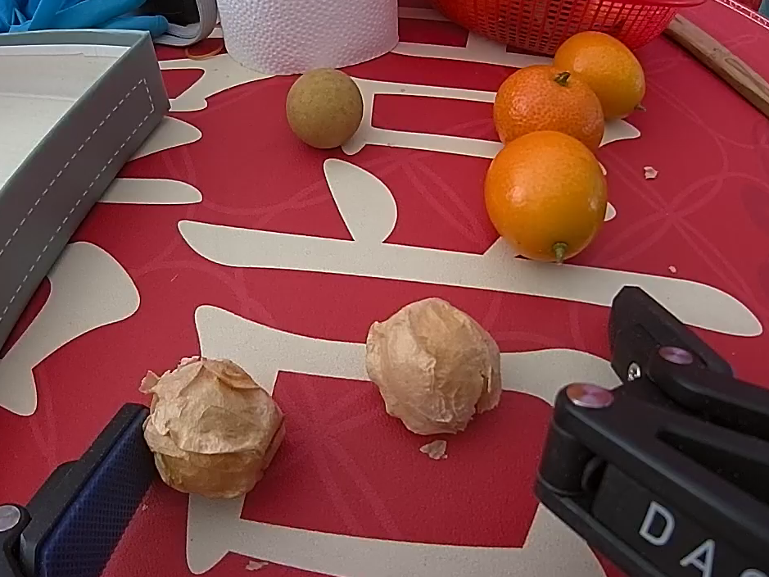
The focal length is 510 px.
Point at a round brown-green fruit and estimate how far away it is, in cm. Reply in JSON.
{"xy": [323, 104], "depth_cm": 15.2}
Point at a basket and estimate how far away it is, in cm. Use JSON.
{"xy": [528, 7], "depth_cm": 17.6}
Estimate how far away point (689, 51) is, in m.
0.224
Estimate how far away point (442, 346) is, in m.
0.101
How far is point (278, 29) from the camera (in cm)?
18.1
